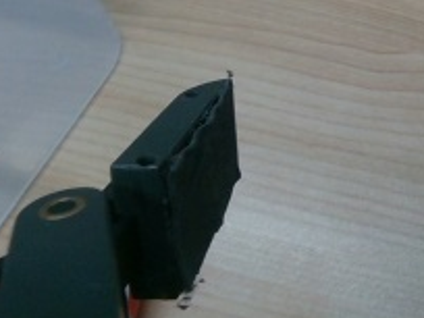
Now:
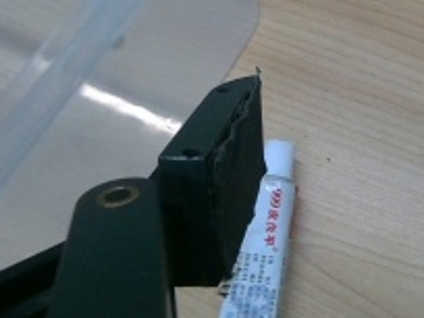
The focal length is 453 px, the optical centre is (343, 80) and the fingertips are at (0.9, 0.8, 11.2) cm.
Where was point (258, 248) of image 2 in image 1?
out of view
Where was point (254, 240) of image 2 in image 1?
out of view
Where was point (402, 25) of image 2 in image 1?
[296, 43]
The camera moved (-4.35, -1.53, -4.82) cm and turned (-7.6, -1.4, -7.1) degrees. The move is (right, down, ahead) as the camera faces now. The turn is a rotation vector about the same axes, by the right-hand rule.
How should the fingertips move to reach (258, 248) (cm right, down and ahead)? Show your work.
Same point in image 1: out of view, so can't triangulate
Depth by eye ≈ 17.6 cm
Right of the camera = (x − centre x) × depth / focal length = (258 − 343) × 17.6 / 453 = -3.3 cm
Down from the camera = (y − centre y) × depth / focal length = (248 − 80) × 17.6 / 453 = 6.5 cm
From the fingertips = (right, down, depth) − fingertips = (-3.3, 6.5, 17.6) − (0.9, 0.8, 11.2) = (-4.2, 5.7, 6.4) cm
Is that point where the fingertips would close? no
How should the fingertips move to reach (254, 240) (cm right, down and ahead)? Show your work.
Same point in image 1: out of view, so can't triangulate
Depth by eye ≈ 17.7 cm
Right of the camera = (x − centre x) × depth / focal length = (254 − 343) × 17.7 / 453 = -3.5 cm
Down from the camera = (y − centre y) × depth / focal length = (240 − 80) × 17.7 / 453 = 6.3 cm
From the fingertips = (right, down, depth) − fingertips = (-3.5, 6.3, 17.7) − (0.9, 0.8, 11.2) = (-4.4, 5.5, 6.5) cm
Is that point where the fingertips would close? no
